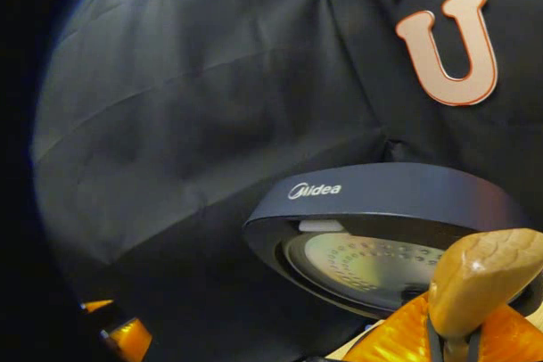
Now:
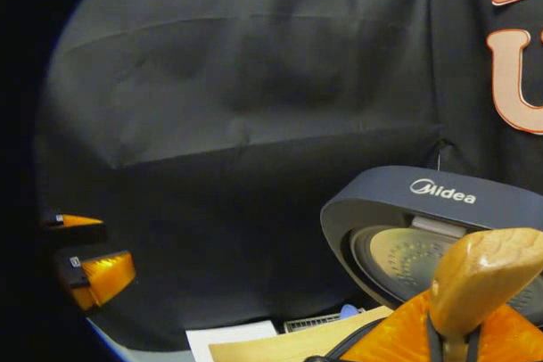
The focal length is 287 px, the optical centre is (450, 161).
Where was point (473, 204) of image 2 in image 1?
[339, 193]
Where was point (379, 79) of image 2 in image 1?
[307, 101]
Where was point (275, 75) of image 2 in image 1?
[209, 129]
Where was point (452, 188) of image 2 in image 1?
[322, 184]
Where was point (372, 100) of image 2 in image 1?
[307, 123]
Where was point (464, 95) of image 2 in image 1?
[394, 91]
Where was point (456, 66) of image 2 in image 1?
[376, 65]
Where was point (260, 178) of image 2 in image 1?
[233, 230]
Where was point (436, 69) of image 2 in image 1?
[359, 75]
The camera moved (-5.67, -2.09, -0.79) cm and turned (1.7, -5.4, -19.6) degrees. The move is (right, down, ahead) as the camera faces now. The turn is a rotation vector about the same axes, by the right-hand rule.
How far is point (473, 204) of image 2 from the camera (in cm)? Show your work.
Match in image 1: (339, 193)
Lens distortion: too large to triangulate
Depth ≈ 14.7 cm
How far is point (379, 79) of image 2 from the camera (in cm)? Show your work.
Match in image 1: (307, 101)
Lens distortion: too large to triangulate
Depth ≈ 90.2 cm
